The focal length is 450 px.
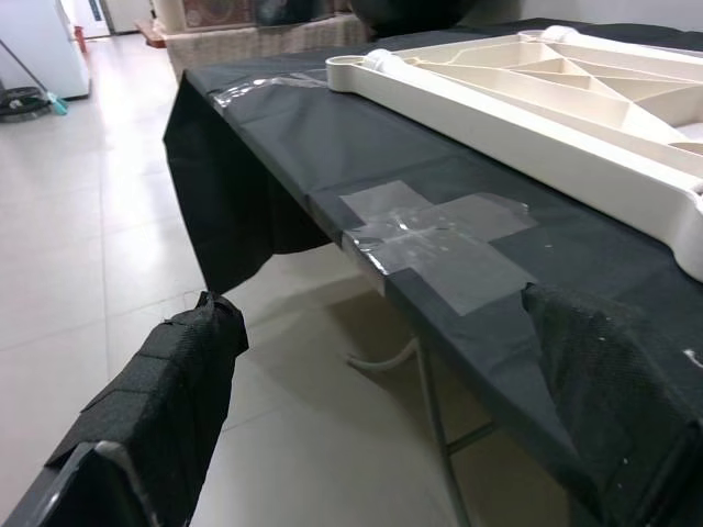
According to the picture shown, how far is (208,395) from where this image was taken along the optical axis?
8.4cm

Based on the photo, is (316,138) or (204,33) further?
(204,33)

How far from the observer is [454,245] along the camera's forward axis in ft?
0.947

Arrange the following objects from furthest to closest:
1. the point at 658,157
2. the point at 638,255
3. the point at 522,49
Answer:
the point at 522,49, the point at 658,157, the point at 638,255

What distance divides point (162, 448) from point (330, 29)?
1405 millimetres

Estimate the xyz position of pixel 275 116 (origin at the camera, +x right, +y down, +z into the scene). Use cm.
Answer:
(-10.1, -17.2, 52.7)

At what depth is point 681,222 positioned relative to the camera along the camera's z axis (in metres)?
0.263

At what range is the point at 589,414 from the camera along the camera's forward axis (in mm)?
78

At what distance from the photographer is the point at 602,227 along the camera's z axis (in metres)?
0.293

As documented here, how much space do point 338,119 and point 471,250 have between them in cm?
29.6

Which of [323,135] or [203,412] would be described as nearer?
[203,412]

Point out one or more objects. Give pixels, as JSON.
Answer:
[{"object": "clear tape cross", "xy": [434, 225]}]

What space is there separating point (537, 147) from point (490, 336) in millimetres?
199

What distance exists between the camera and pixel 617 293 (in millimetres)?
235

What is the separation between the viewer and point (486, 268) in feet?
0.869

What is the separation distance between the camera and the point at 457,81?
0.490m

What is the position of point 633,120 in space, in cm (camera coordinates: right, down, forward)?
(22.7, -11.8, 37.3)

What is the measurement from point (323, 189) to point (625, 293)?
229 millimetres
